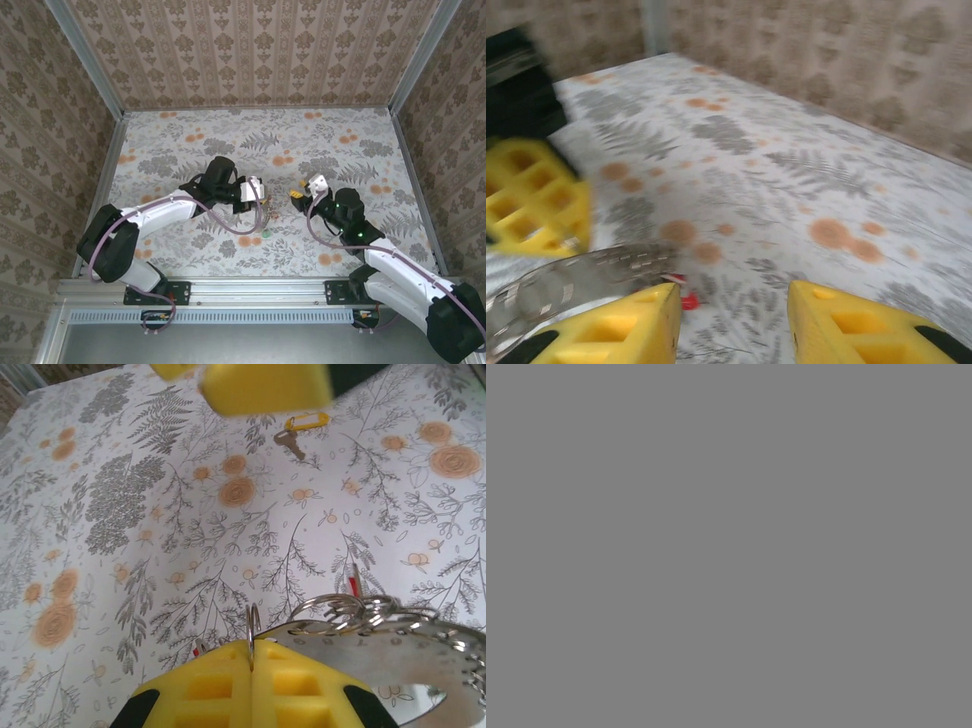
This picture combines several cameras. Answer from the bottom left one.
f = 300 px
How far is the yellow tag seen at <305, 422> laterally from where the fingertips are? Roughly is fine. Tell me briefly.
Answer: About 7 cm to the right, I think.
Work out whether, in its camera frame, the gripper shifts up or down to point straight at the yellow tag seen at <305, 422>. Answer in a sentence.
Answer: Head up to aim at the yellow tag seen at <305, 422>.
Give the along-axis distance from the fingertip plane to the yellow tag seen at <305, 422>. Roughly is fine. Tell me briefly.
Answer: 30 cm ahead.
